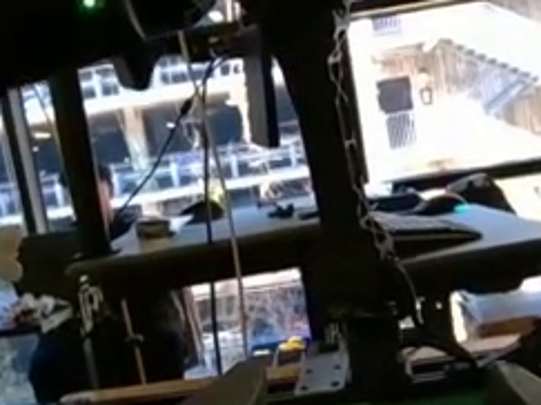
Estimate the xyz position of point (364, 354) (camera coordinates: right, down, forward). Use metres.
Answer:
(0.092, 0.150, 0.696)

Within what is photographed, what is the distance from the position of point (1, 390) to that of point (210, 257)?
2674 millimetres

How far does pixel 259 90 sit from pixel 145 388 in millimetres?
539

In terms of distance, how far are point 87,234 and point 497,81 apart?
2790 mm

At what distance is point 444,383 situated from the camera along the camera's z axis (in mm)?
682

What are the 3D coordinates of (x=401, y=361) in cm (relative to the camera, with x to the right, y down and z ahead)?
(13.0, 15.8, 69.9)

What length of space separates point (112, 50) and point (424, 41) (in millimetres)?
3315

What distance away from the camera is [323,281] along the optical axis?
2.221ft

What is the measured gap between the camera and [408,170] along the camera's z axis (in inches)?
139.57

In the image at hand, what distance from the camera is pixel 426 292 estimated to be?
1060mm

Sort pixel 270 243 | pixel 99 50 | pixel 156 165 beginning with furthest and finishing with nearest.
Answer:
pixel 156 165
pixel 270 243
pixel 99 50

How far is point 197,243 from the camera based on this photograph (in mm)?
1083

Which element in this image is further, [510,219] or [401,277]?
[510,219]

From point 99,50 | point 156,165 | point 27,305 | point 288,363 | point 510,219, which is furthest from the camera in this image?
point 156,165

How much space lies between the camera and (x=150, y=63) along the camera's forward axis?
0.372 meters

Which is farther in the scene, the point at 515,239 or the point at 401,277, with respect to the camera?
the point at 515,239

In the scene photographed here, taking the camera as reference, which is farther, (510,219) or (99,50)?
(510,219)

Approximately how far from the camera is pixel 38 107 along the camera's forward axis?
136.71 inches

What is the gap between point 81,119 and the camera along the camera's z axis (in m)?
1.128

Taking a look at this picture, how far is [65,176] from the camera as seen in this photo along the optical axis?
114.3 centimetres

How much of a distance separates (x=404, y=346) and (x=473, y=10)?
305.6 centimetres

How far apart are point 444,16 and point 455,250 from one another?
2615 mm

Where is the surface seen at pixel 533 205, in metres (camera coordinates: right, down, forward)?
(1.297, 0.016, 3.491)
